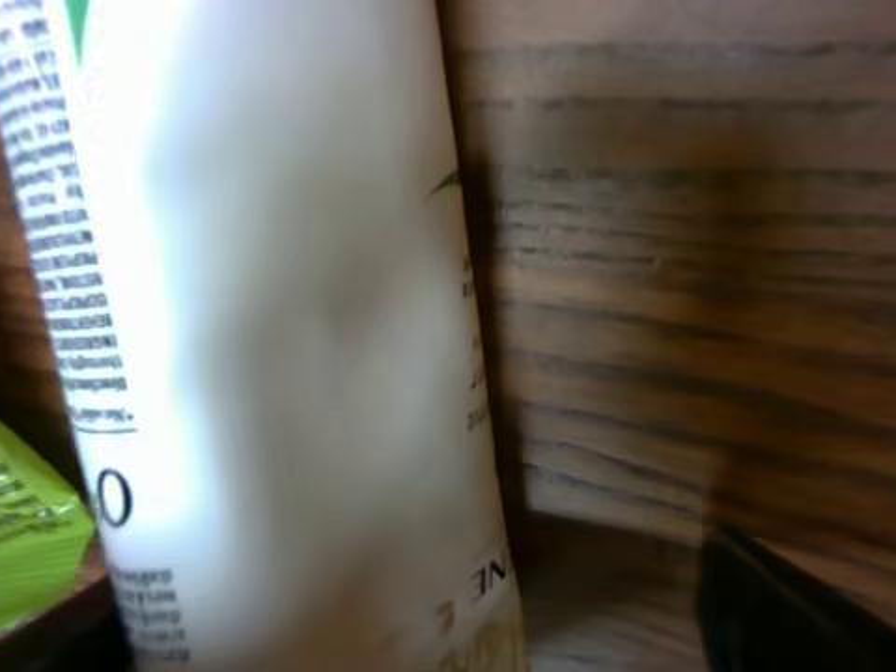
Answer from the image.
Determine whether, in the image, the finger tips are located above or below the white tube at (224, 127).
Below.

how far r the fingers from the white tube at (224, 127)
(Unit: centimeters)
Approximately 6.9 cm.

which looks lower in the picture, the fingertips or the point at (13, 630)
The point at (13, 630).

